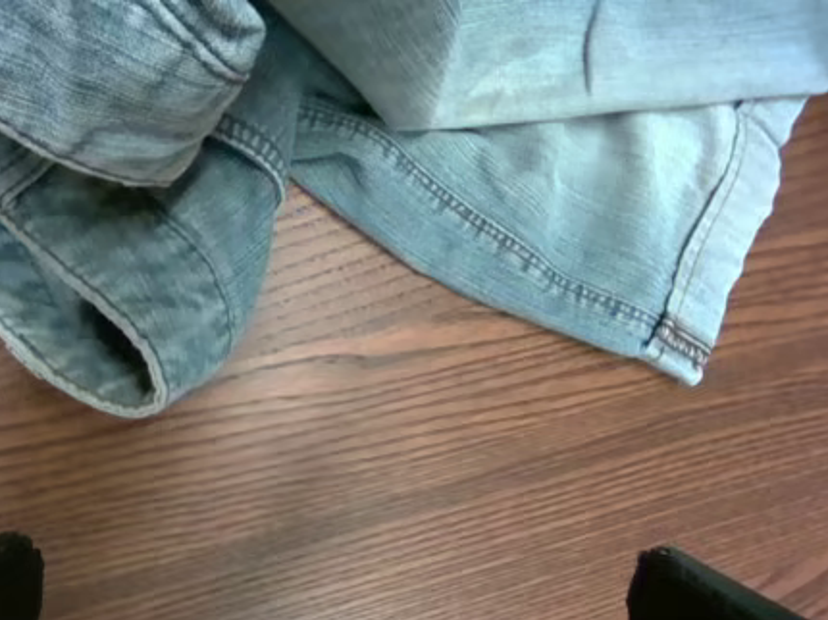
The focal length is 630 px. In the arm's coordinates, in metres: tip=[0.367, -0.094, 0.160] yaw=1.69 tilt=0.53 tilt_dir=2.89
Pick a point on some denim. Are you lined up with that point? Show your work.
Denim: pixel (72, 257)
Where the gripper would land: (252, 444)
Error right in the image ≈ -0.061 m
Error up in the image ≈ 0.065 m
Image right, in the arm's axes = (cos(yaw), sin(yaw)) = (cos(1.69), sin(1.69)) = (-0.119, 0.993)
Image up, in the arm's axes = (-sin(yaw), cos(yaw)) = (-0.993, -0.119)
Move = error right × image right + error up × image up = -0.061 × (-0.119, 0.993) + 0.065 × (-0.993, -0.119) = (-0.057, -0.068) m
Goal = tip + move = (0.367, -0.094) + (-0.057, -0.068) = (0.310, -0.162) m
Distance to move = √((-0.057)² + (-0.068)²) = 0.089 m
Lined up (within 0.02 m)? 0.089 ≥ 0.02, so no
